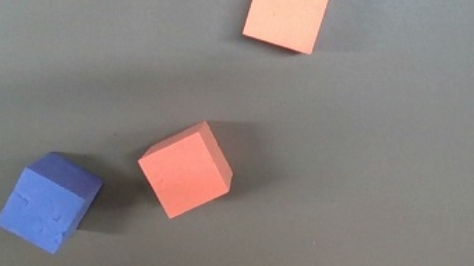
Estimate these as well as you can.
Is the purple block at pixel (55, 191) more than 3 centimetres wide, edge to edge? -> Yep
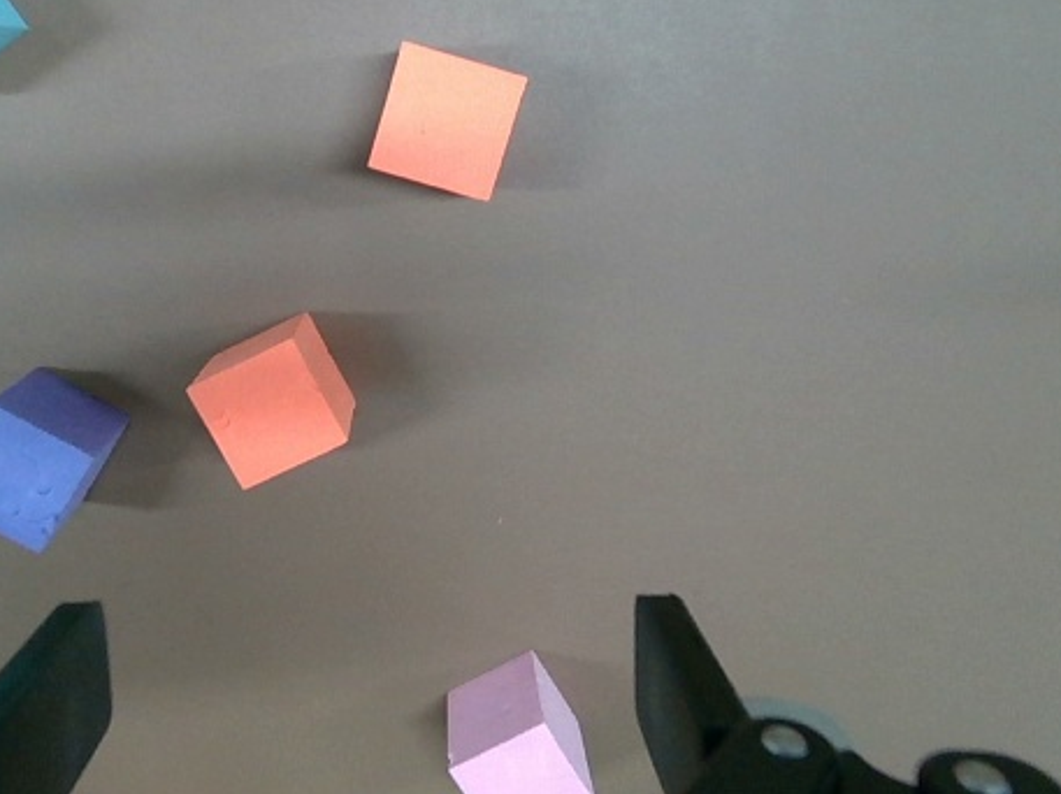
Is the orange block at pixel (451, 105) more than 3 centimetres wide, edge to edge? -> Yep
